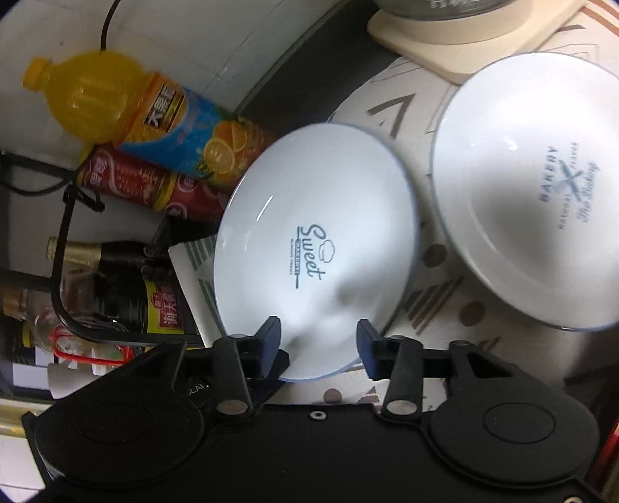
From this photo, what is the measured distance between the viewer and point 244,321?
0.25m

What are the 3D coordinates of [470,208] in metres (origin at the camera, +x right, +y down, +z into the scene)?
(0.090, -0.028, 0.153)

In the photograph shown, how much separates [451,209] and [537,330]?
0.290 feet

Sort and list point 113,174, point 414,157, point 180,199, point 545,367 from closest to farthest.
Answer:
point 545,367 < point 414,157 < point 113,174 < point 180,199

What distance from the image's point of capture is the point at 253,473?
0.04m

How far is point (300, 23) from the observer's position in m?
0.24

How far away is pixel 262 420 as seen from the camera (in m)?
0.05

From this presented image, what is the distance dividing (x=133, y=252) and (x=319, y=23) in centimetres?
33.3

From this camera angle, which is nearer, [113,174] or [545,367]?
[545,367]

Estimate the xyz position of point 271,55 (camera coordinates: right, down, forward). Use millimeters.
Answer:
(-51, -222, 263)

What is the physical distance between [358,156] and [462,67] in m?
0.11

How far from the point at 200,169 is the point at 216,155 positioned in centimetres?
2.2

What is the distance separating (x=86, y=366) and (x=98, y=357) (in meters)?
0.11

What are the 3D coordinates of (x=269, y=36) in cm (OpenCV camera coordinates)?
(-5.2, -23.6, 24.2)

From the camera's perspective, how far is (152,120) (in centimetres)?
18.9

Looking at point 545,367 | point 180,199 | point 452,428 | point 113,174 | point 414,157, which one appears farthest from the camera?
point 180,199

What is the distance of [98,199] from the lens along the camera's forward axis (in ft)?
0.82

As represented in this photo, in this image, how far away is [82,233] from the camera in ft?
0.84

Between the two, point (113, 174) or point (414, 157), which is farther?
point (113, 174)

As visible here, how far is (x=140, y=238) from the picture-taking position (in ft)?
1.06

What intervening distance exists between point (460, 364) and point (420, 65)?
0.24 meters

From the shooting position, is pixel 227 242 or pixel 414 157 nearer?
pixel 414 157

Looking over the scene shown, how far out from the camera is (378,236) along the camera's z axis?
19.8cm
